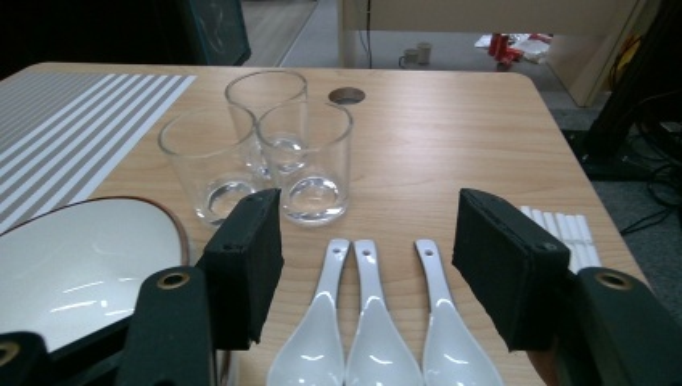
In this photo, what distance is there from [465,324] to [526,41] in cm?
245.7

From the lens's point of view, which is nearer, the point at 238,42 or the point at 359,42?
the point at 359,42

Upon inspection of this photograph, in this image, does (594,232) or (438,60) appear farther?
(438,60)

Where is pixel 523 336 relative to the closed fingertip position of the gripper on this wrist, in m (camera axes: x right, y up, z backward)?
(0.031, -0.022, 0.038)

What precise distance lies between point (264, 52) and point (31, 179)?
2128mm

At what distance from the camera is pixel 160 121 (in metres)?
0.438

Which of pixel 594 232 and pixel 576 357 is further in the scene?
pixel 594 232

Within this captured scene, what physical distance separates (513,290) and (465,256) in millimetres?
22

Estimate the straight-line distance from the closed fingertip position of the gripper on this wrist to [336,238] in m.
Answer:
0.172

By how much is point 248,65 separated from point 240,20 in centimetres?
27.6

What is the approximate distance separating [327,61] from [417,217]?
2.017 metres

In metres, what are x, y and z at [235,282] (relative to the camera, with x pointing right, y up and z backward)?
(-0.021, -0.018, -0.069)

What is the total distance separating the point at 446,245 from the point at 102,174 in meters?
0.350

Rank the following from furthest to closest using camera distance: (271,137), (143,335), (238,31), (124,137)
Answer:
(238,31) > (124,137) > (271,137) > (143,335)

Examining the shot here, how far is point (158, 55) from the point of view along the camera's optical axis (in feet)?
4.496

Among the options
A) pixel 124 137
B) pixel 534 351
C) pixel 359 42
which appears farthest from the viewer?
pixel 359 42

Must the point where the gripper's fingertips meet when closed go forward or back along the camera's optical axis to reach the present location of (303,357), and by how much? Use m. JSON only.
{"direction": "forward", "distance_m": 0.097}

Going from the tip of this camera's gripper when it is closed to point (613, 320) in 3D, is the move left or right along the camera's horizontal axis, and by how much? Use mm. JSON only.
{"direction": "right", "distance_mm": 35}

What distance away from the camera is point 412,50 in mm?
2037

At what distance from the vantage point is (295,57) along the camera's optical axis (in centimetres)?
220.3

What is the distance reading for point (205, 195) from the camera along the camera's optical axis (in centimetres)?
26.9

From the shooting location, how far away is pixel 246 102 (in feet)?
1.075

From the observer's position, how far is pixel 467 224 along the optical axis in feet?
0.310

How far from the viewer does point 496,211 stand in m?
0.086

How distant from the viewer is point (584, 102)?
5.460ft

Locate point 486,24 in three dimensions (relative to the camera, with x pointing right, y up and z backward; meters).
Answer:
(0.632, 0.724, -1.484)

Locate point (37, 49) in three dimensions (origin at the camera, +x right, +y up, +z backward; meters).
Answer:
(-1.087, 0.524, -1.252)
